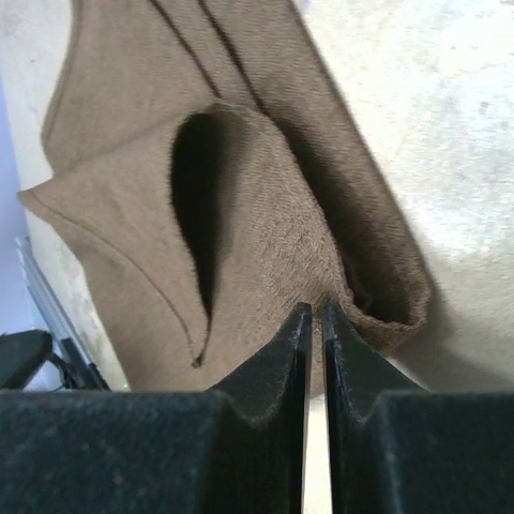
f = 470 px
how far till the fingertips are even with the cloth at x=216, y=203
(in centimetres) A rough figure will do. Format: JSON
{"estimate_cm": 6}
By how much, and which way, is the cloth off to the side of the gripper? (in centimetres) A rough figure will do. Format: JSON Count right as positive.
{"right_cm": -4}
